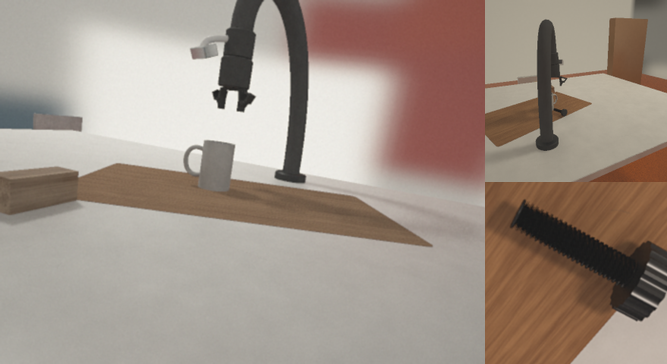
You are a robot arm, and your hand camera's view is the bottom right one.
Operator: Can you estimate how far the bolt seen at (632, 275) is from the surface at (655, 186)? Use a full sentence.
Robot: The straight-line distance between the surface at (655, 186) and the bolt seen at (632, 275) is 1.9 in.
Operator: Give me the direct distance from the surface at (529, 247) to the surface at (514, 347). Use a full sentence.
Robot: A straight line from the surface at (529, 247) to the surface at (514, 347) would be 2.4 in long.
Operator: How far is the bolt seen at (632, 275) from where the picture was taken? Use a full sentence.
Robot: From the viewpoint of this photo, the bolt seen at (632, 275) is 9.7 in away.
